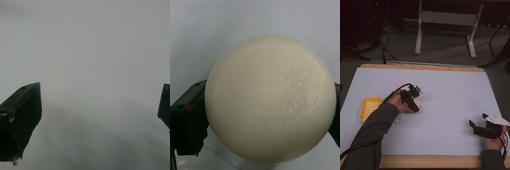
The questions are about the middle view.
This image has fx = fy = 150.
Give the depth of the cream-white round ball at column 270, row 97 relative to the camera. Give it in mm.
66
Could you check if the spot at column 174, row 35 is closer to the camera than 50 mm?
no
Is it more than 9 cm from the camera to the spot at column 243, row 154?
no
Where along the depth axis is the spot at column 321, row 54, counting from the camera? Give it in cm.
12.0
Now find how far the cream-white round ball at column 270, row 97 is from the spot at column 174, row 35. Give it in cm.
10.1
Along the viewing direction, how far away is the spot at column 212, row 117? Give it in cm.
7.1
